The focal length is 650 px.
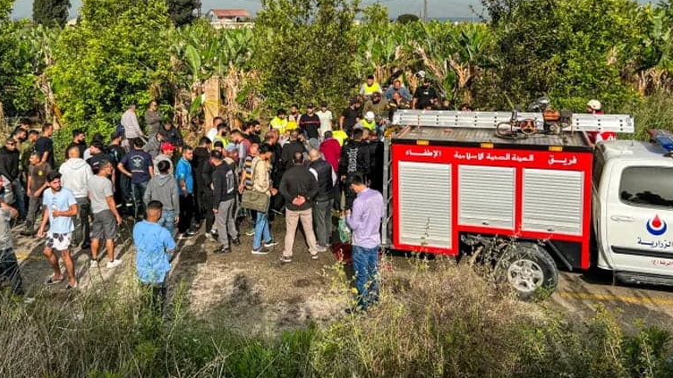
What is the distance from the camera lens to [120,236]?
10.8 metres

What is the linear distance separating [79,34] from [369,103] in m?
7.54

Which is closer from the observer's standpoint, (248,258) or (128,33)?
(248,258)

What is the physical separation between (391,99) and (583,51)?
4794 mm

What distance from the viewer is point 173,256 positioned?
10776mm

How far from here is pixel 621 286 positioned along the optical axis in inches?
361

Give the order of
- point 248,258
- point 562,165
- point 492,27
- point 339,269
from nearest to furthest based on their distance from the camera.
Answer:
1. point 339,269
2. point 562,165
3. point 248,258
4. point 492,27

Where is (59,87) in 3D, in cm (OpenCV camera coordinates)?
(-813, -299, 1915)

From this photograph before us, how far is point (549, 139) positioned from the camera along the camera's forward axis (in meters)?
8.79

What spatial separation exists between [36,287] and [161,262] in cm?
266

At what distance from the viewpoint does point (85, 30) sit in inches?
648

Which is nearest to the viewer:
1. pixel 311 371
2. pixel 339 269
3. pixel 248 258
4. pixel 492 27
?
pixel 311 371

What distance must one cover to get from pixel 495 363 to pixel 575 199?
344 centimetres

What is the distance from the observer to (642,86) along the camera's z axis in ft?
63.5

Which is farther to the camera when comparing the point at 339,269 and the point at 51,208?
the point at 51,208

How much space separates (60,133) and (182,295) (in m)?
12.0

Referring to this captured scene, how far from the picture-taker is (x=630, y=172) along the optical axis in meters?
8.42

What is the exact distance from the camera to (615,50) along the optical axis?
1813cm

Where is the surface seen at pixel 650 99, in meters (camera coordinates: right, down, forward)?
(8.59, -2.45, 17.79)

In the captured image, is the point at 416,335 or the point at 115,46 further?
the point at 115,46

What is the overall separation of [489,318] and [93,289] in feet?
13.9

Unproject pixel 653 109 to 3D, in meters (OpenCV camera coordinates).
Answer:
(8.14, -2.04, 16.67)

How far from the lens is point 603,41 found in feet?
50.0
